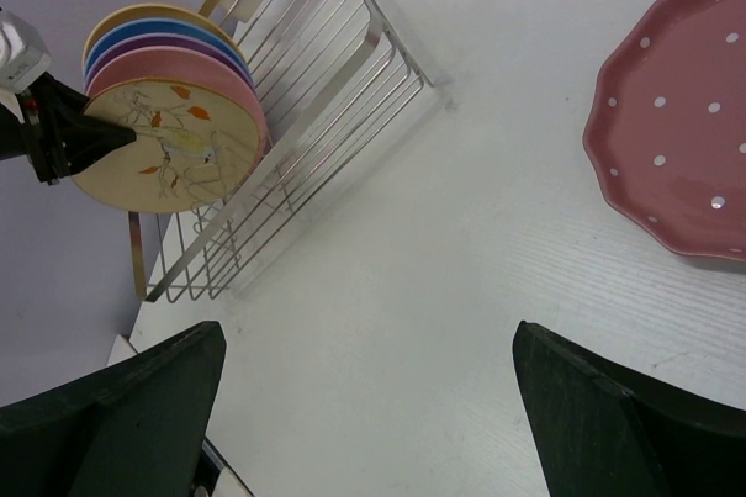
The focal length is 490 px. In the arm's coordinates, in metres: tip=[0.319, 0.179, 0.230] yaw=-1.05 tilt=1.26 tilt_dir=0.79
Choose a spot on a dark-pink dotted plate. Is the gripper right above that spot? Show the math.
Dark-pink dotted plate: pixel (675, 128)
Where the gripper would land: (599, 372)
Error right in the picture ≈ 0.070 m
Error up in the picture ≈ 0.146 m
Picture right, in the arm's axes = (cos(yaw), sin(yaw)) = (cos(-1.05), sin(-1.05)) = (0.498, -0.867)
Picture up, in the arm's axes = (-sin(yaw), cos(yaw)) = (0.867, 0.498)
Move = error right × picture right + error up × picture up = 0.070 × (0.498, -0.867) + 0.146 × (0.867, 0.498) = (0.161, 0.012) m
Goal = tip + move = (0.319, 0.179) + (0.161, 0.012) = (0.480, 0.191) m
Distance to move = √(0.161² + 0.012²) = 0.161 m
Lined up (within 0.02 m)? 0.161 ≥ 0.02, so no
